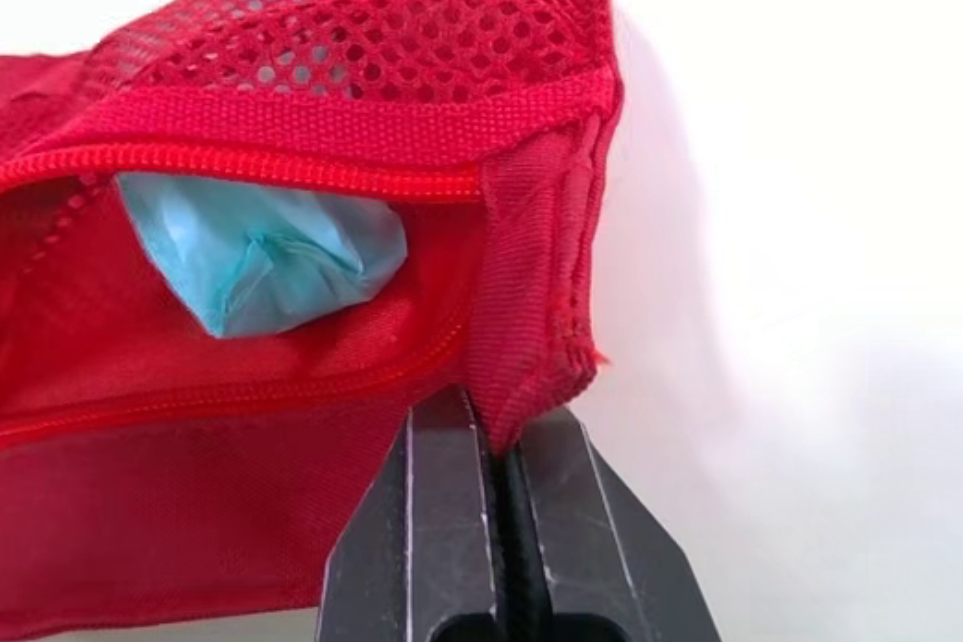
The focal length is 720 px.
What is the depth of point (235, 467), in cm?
11.4
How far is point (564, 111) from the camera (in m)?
0.100
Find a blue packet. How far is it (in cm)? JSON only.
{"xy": [265, 252], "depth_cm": 11.3}
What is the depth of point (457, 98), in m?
0.105
